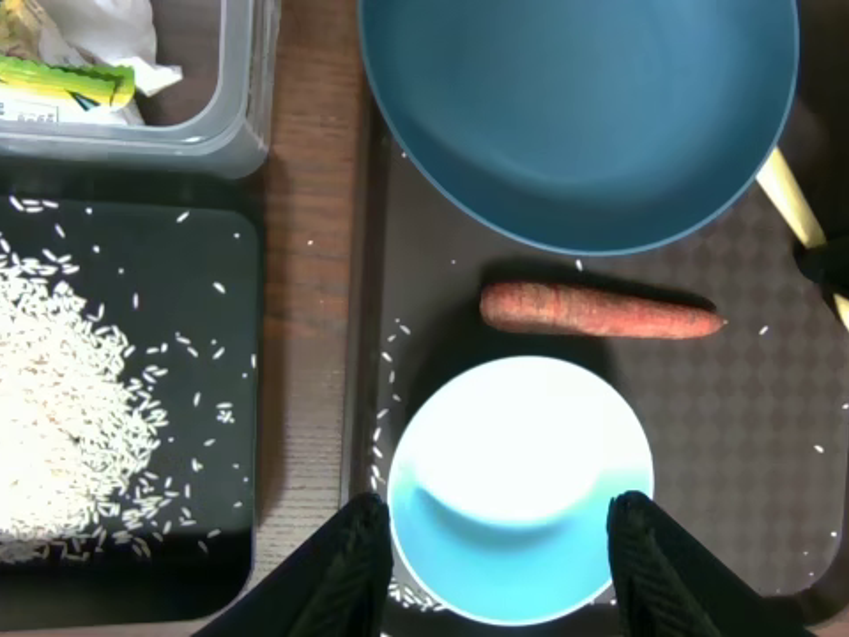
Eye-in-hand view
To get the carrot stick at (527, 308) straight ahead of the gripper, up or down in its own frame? Down
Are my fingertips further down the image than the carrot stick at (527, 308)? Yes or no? Yes
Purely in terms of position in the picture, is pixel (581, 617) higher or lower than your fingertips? Lower
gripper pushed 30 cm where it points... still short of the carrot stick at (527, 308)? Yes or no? No
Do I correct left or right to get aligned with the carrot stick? Right
